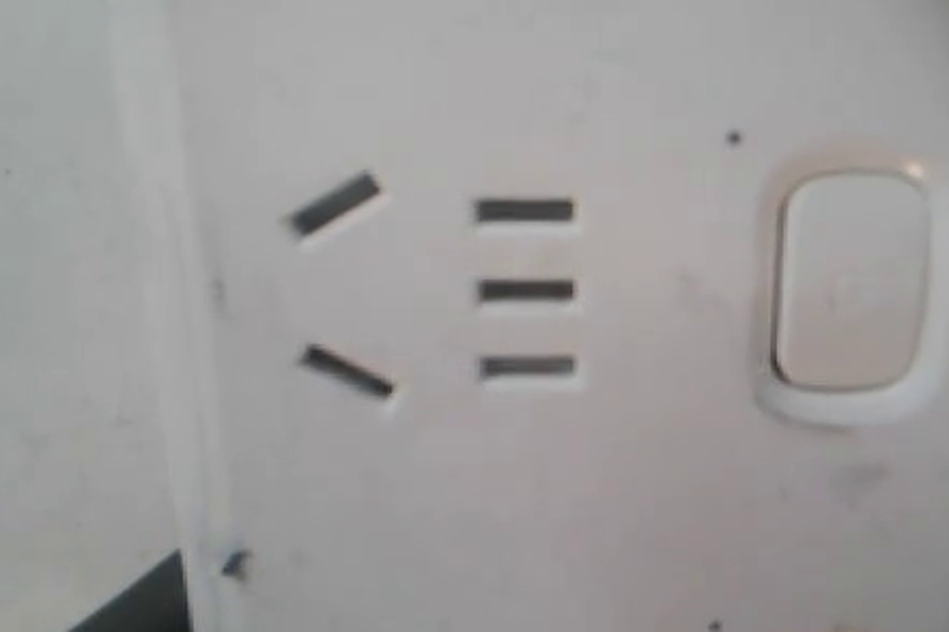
lateral move to align with the switches at (855, 293) (mm; count left as positive):
-15
tool-frame planar TCP move to the power strip at (631, 467) (mm; positive means left and down):
-1, -39
Cam view up-or-down from the tool axis for the switches at (855, 293):
up
